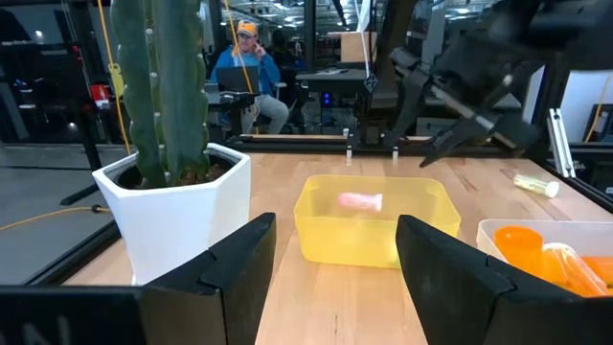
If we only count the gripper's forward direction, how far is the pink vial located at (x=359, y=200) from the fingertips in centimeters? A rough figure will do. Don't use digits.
thirty-three centimetres
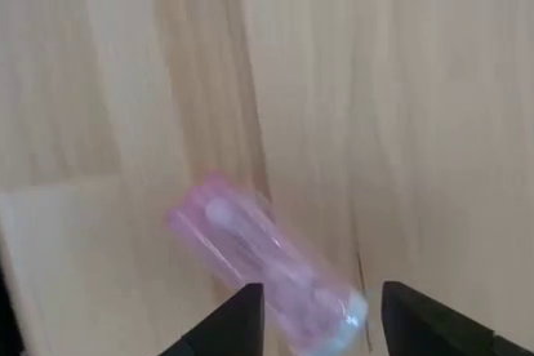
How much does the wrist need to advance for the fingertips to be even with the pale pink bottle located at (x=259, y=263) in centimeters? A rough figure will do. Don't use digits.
two centimetres
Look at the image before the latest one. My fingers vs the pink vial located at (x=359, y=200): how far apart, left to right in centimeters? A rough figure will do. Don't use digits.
six centimetres to the right
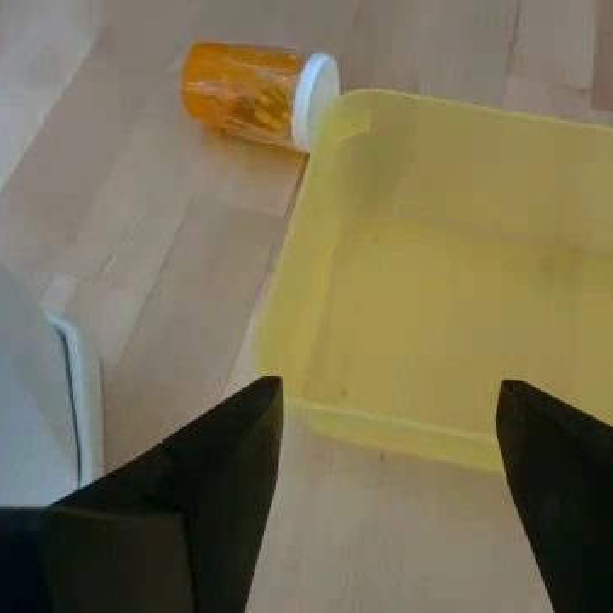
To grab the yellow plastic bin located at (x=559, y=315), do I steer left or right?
right
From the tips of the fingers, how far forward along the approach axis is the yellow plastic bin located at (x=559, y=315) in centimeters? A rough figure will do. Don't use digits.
thirteen centimetres
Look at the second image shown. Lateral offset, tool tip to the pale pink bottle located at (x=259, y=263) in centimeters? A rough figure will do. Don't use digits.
two centimetres to the left
